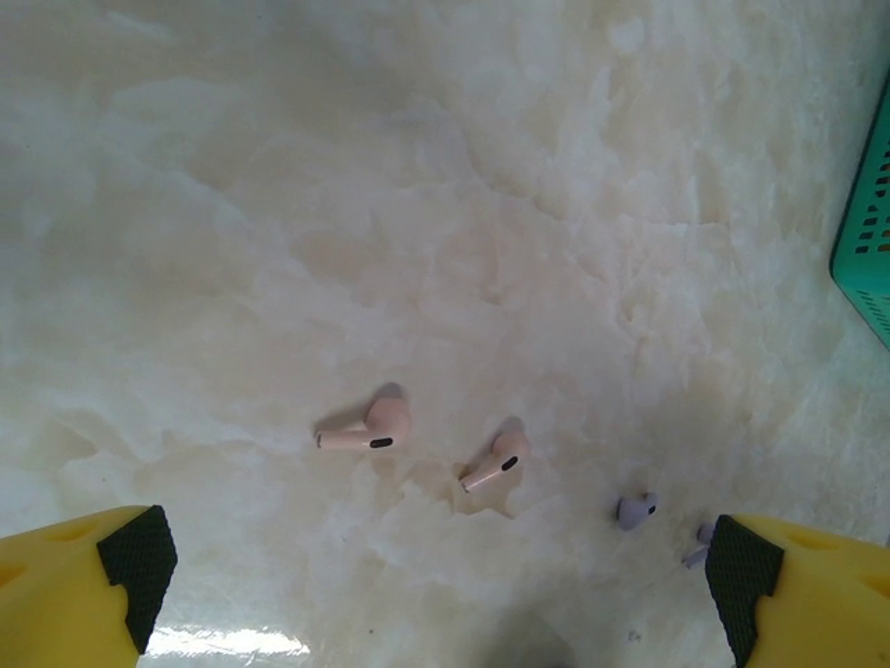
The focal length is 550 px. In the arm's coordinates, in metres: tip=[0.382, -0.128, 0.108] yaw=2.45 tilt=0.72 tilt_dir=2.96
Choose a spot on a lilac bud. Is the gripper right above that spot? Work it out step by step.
Lilac bud: pixel (636, 510)
Where the gripper would land: (255, 418)
Gap right in the picture ≈ 0.184 m
Gap up in the picture ≈ -0.073 m
Picture right, in the arm's axes = (cos(yaw), sin(yaw)) = (cos(2.45), sin(2.45)) = (-0.770, 0.638)
Picture up, in the arm's axes = (-sin(yaw), cos(yaw)) = (-0.638, -0.770)
Move = gap right * picture right + gap up * picture up = 0.184 * (-0.770, 0.638) + (-0.073) * (-0.638, -0.770) = (-0.095, 0.174) m
Target = tip + move = (0.382, -0.128) + (-0.095, 0.174) = (0.287, 0.046) m
Length of the move = sqrt((-0.095)^2 + 0.174^2) = 0.198 m
Lined up (within 0.02 m)? 0.198 >= 0.02, so no
